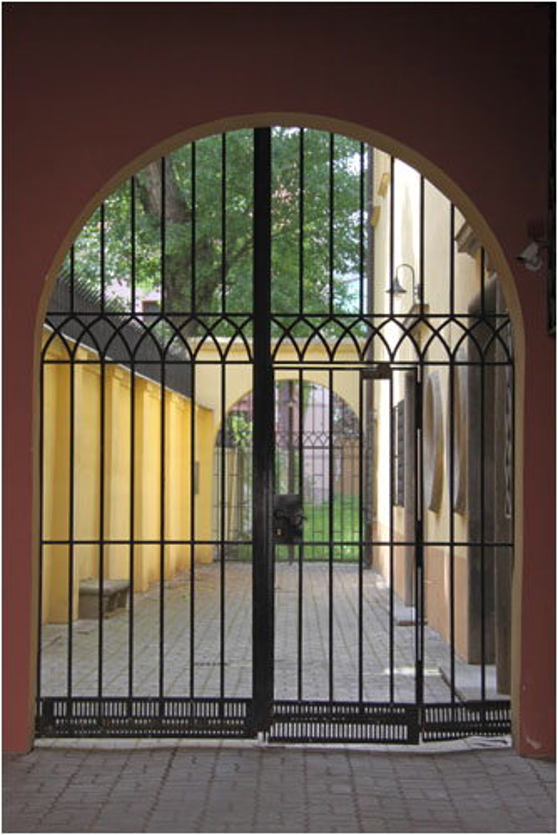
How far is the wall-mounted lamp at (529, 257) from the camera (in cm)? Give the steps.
Edge pixels: (546, 239), (523, 267)
Actual size ~ 19.2 cm
Size in the image = sqrt((546 - 523)**2 + (267 - 239)**2) = 36 px
Focal length ~ 1180 px
Depth = focal length * actual size / size in the image = 1180 * 19.2 / 36 = 629.3 cm
